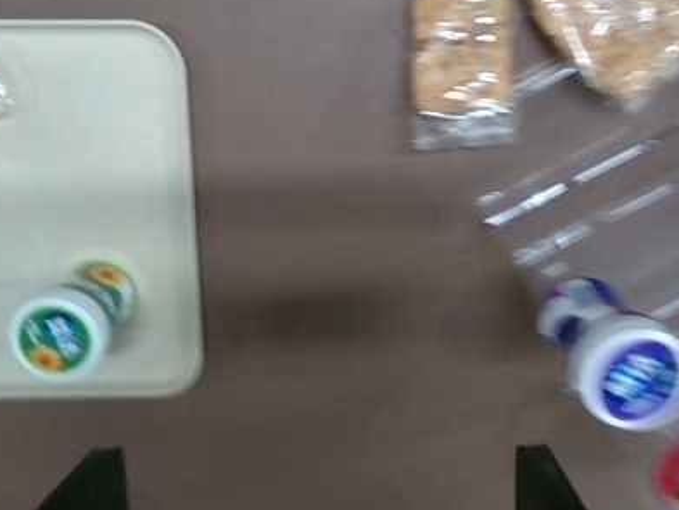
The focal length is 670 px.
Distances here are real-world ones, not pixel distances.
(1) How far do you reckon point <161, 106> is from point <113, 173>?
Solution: The vector from point <161, 106> to point <113, 173> has a length of 0.059 metres.
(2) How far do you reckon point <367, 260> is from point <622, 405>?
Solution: The vector from point <367, 260> to point <622, 405> has a length of 0.209 metres.
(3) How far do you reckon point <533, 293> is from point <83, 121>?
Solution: The vector from point <533, 293> to point <83, 121> has a length of 0.339 metres.
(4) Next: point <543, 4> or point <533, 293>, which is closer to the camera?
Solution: Of the two, point <543, 4> and point <533, 293>, the one nearest the camera is point <543, 4>.
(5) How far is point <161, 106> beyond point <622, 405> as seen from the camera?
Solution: Along the depth axis, point <161, 106> lies beyond point <622, 405> by 0.124 metres.
